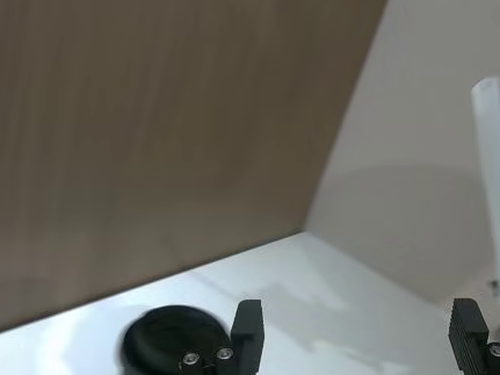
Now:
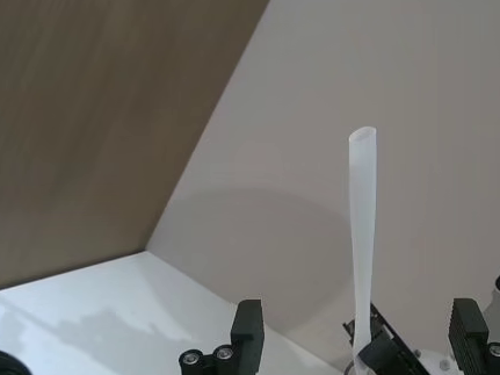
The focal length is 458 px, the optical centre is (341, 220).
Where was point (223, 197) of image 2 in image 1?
[369, 176]
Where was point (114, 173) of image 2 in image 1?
[273, 162]
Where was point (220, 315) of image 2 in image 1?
[373, 286]
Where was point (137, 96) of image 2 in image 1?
[286, 91]
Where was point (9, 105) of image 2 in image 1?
[190, 112]
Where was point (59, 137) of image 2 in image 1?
[228, 135]
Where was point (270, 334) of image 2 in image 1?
[423, 305]
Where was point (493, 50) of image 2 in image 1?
out of view
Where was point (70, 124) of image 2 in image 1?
[235, 123]
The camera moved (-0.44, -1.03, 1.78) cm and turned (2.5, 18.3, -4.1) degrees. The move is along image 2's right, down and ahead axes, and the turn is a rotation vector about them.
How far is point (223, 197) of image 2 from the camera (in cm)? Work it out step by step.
Same point in image 1: (369, 176)
Lens distortion: small
Corrected for the turn = (369, 176) rotated by (-2.5, -18.3, 4.1) degrees = (223, 192)
Parallax in y = 192 - 197 = -5 px, too small to triangulate
Depth ≈ 78.4 cm
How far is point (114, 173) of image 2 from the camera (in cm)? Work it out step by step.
Same point in image 1: (273, 162)
Lens distortion: small
Corrected for the turn = (273, 162) rotated by (-2.5, -18.3, 4.1) degrees = (115, 167)
Parallax in y = 167 - 173 = -6 px, too small to triangulate
Depth ≈ 62.2 cm
